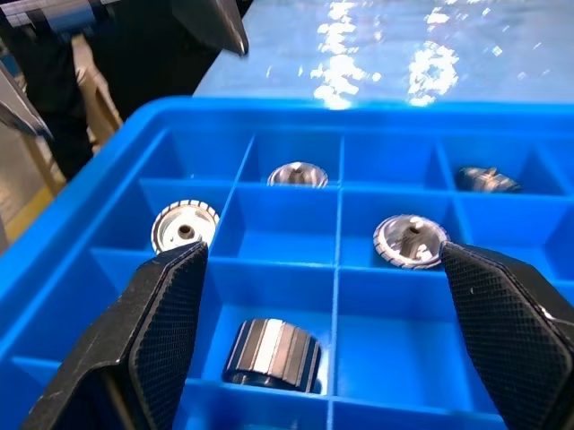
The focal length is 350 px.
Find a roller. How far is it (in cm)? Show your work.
Position in the image: (272, 356)
Edges: (232, 348), (320, 359)
Span in pixels = √((320 − 232)² + (359 − 348)²) = 89 px
Physical span ≈ 3.3 cm
Depth = focal length × physical span ÷ span in pixels = 350 × 3.3 ÷ 89 = 13.0 cm
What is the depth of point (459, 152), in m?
0.193
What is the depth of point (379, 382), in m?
0.137
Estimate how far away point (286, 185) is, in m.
0.174
